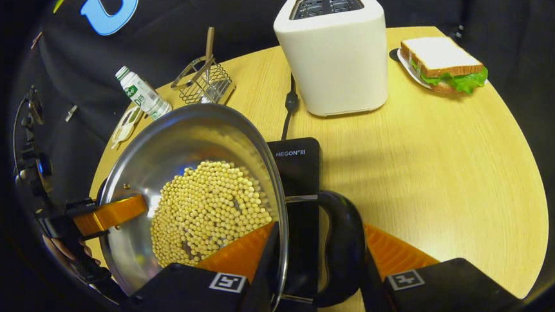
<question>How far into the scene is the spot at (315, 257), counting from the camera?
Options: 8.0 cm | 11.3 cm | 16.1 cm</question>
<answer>16.1 cm</answer>
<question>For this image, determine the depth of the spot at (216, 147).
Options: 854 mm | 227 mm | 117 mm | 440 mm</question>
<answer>227 mm</answer>
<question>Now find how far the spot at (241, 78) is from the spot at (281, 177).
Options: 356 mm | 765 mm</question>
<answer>356 mm</answer>
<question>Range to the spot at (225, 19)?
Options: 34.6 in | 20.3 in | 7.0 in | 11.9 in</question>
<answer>20.3 in</answer>
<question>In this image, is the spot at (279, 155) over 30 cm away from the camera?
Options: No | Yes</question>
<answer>No</answer>
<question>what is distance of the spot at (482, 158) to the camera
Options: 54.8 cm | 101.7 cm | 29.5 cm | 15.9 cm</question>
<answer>15.9 cm</answer>
